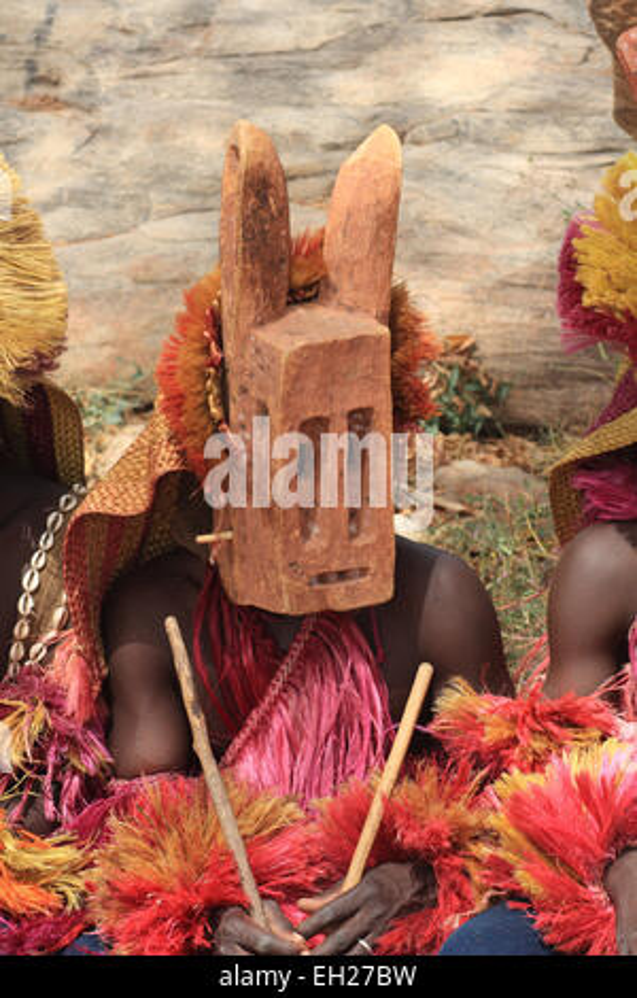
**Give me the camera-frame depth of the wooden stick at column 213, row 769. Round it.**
199 centimetres or so.

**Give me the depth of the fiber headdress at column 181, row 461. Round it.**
205 centimetres or so.

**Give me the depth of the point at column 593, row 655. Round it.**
209 centimetres or so.

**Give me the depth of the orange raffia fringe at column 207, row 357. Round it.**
199 centimetres or so.

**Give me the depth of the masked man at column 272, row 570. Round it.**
200 centimetres or so.

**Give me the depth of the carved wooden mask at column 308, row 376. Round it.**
193 centimetres or so.

